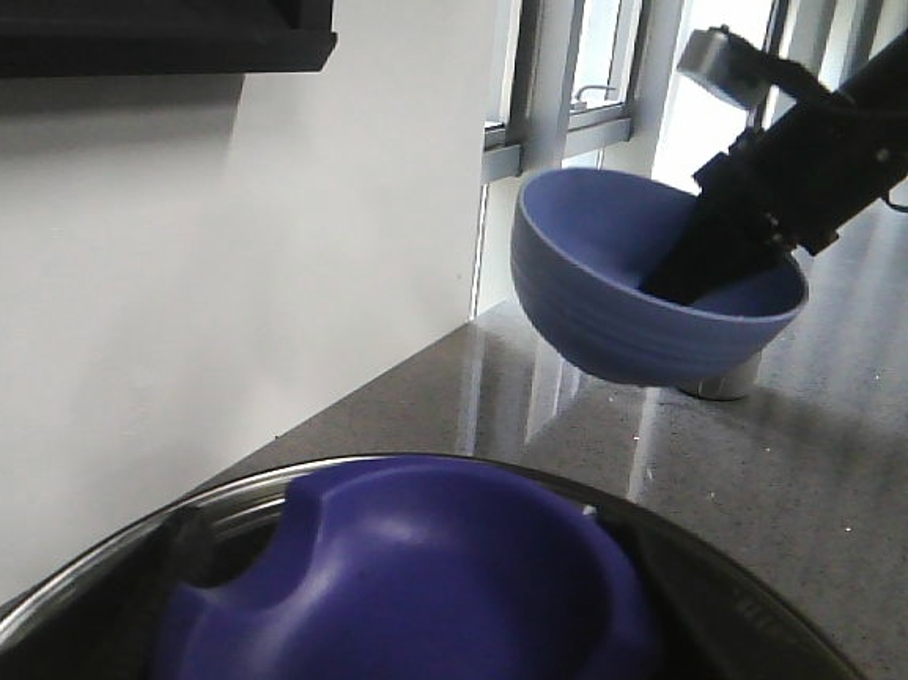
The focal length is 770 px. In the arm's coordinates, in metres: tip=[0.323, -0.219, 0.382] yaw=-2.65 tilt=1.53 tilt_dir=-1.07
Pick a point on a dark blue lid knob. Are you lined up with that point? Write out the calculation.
Dark blue lid knob: pixel (405, 614)
Spot straight below the gripper: (402, 566)
Offset right in the picture ≈ 0.000 m
Offset up in the picture ≈ -0.019 m
Picture right, in the arm's axes = (cos(yaw), sin(yaw)) = (cos(-2.65), sin(-2.65)) = (-0.882, -0.472)
Picture up, in the arm's axes = (-sin(yaw), cos(yaw)) = (0.472, -0.882)
Move = offset right × picture right + offset up × picture up = 0.000 × (-0.882, -0.472) + (-0.019) × (0.472, -0.882) = (-0.009, 0.017) m
New position = tip + move = (0.323, -0.219) + (-0.009, 0.017) = (0.314, -0.202) m
Distance to move = √((-0.009)² + 0.017²) = 0.019 m
Lined up (within 0.02 m)? 0.019 < 0.02, so yes
